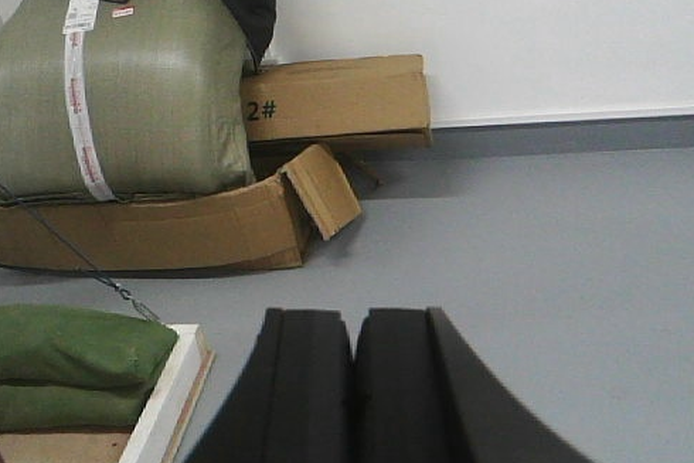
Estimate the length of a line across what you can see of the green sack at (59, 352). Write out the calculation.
Actual span ≈ 14.6 cm
Edges: (58, 382), (62, 305)
Span in the image = √((62 − 58)² + (382 − 305)²) = 77 px
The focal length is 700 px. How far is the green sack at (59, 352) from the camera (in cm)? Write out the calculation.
Distance from the camera = focal length × actual span / span in the image = 700 × 14.6 / 77 = 132.7 cm
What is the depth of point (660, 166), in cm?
196.1
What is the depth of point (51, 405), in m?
1.280
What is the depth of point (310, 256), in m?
1.775
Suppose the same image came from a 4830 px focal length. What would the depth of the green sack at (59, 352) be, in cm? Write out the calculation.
Distance from the camera = focal length × actual span / span in the image = 4830 × 14.6 / 77 = 915.8 cm
